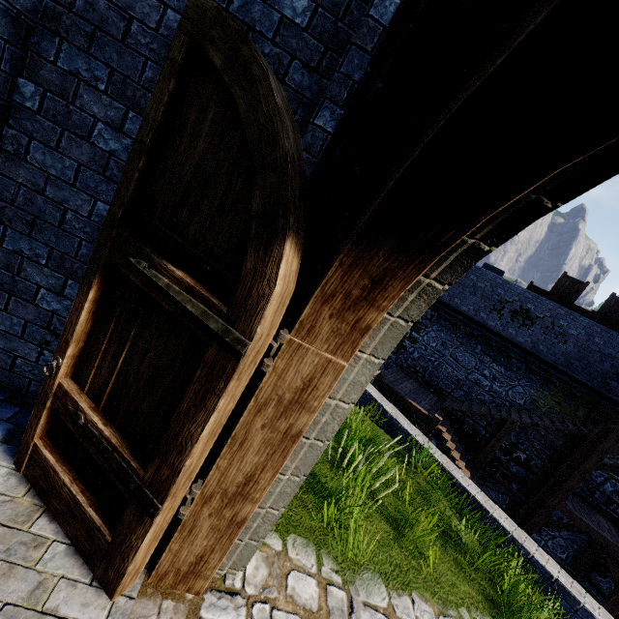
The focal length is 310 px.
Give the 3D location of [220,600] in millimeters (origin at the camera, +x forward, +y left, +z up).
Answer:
(2396, 693, -2250)

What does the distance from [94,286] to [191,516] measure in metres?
1.69

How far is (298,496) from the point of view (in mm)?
3672

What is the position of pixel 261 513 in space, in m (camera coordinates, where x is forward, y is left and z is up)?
(2.38, 0.37, -1.56)

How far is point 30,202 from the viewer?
2531mm

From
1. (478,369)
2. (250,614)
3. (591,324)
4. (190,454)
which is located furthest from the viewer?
(478,369)

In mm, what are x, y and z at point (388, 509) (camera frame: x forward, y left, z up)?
(4344, -1106, -2803)

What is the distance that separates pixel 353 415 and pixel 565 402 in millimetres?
14498

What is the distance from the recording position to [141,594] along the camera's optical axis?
2.19 m

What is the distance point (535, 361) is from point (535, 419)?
336cm

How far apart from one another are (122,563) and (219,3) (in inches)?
153

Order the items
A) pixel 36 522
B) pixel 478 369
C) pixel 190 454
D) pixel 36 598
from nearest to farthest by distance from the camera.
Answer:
pixel 190 454 < pixel 36 598 < pixel 36 522 < pixel 478 369

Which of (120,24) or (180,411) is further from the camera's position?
(120,24)

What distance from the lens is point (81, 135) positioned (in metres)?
2.42

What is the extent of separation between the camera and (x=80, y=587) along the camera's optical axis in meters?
2.05

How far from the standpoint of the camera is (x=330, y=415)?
2201mm

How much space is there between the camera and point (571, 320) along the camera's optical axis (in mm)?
14672

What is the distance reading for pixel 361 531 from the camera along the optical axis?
3428mm

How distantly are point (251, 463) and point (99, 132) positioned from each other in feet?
8.99

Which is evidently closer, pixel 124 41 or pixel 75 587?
pixel 75 587

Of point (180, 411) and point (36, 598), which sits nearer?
point (180, 411)

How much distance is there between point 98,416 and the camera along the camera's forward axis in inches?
83.1

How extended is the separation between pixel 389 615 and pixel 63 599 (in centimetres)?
279
